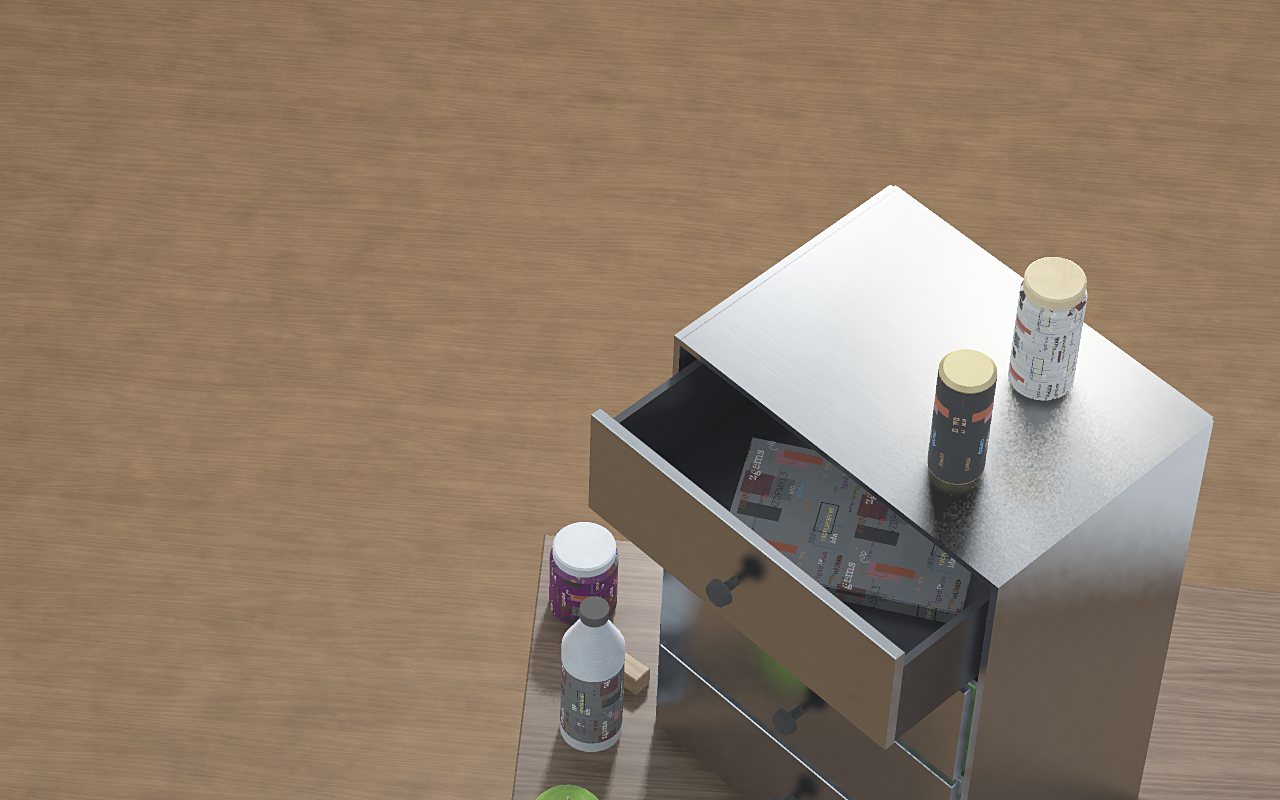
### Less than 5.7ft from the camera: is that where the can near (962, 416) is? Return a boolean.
False

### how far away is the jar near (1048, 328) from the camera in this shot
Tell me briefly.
It's roughly 12.2ft from the lens.

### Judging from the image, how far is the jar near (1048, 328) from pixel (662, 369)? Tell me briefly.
6.8ft or so.

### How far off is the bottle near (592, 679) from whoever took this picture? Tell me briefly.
Depth: 13.6ft.

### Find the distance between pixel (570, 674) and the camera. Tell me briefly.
Pixel (570, 674) sits about 13.6ft away.

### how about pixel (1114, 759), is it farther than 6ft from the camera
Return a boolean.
True

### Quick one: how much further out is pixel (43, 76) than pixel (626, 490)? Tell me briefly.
That's about 7.6ft.

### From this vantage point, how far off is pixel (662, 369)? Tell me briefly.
That's 18.9ft.

